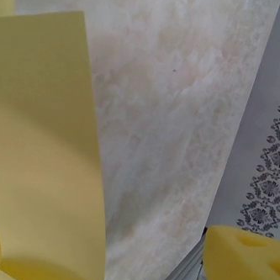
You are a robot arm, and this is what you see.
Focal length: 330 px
Prompt: Is it the case that the spot at (266, 64) lies farther from the camera than the spot at (104, 27)? (Y/N)
Response: Y

Prompt: How far are the spot at (259, 177) and the spot at (104, 27) from each other? Report lengths in centimetres.
Response: 57.9

Prompt: In this picture, how far from the camera is the spot at (259, 177)? Report lengths in centimetres.
Response: 67.3

